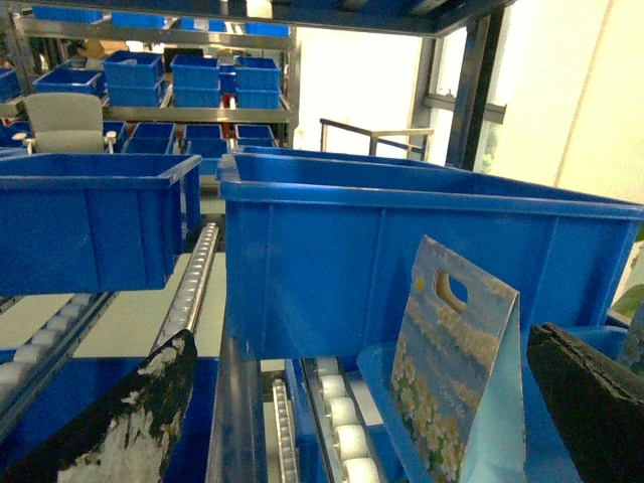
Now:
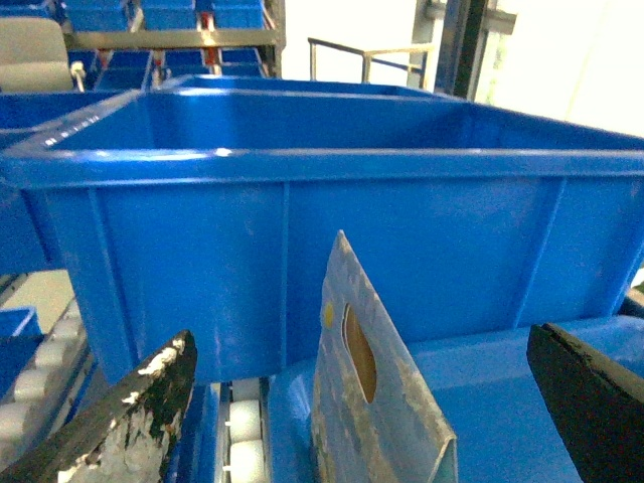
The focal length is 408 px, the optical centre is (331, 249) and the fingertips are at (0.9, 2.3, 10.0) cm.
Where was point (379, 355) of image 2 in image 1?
[469, 282]
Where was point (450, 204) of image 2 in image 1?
[481, 230]
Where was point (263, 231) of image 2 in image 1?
[364, 240]
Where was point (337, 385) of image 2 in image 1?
[432, 319]
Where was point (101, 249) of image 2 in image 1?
[265, 244]
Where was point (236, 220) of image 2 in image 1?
[350, 231]
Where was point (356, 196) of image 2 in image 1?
[424, 220]
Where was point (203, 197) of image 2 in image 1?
[332, 214]
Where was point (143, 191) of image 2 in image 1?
[297, 208]
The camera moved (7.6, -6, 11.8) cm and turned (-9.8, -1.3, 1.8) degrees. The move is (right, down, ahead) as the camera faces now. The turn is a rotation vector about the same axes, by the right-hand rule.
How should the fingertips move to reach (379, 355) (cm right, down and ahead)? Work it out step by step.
Match in image 1: (469, 282)
Lens distortion: small
Corrected for the turn = (469, 282) rotated by (9.8, 1.3, -1.8) degrees = (480, 207)
Parallax in y = 207 − 355 = -148 px
Pixels from centre = 207 − 249 = -42 px
Depth = (focal length × move down − pixels from centre × move ahead) / parallax = (408 × (-6) − (-42) × 11.8) / (-148) = (-2448 − (-495.6)) / (-148) = -1952.4 / (-148) = 13.2 cm
Right of the camera = (x − centre x) × depth / focal length = (379 − 331) × 13.2 / 408 = 1.6 cm
Down from the camera = (y − centre y) × depth / focal length = (355 − 249) × 13.2 / 408 = 3.4 cm
Offset = (right, down, depth) − fingertips = (1.6, 3.4, 13.2) − (0.9, 2.3, 10.0) = (0.7, 1.1, 3.2) cm
Would the fingertips close on that exact spot? no
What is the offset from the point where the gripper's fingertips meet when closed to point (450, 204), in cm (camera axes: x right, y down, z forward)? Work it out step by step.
Match in image 1: (481, 230)
Lens distortion: small
Corrected for the turn = (481, 230) rotated by (9.8, 1.3, -1.8) degrees = (494, 153)
Parallax in y = 153 − 204 = -51 px
Pixels from centre = 153 − 249 = -96 px
Depth = (focal length × move down − pixels from centre × move ahead) / parallax = (408 × (-6) − (-96) × 11.8) / (-51) = (-2448 − (-1132.8)) / (-51) = -1315.2 / (-51) = 25.8 cm
Right of the camera = (x − centre x) × depth / focal length = (450 − 331) × 25.8 / 408 = 7.5 cm
Down from the camera = (y − centre y) × depth / focal length = (204 − 249) × 25.8 / 408 = -2.8 cm
Offset = (right, down, depth) − fingertips = (7.5, -2.8, 25.8) − (0.9, 2.3, 10.0) = (6.6, -5.1, 15.8) cm
Would the fingertips close on that exact spot? no
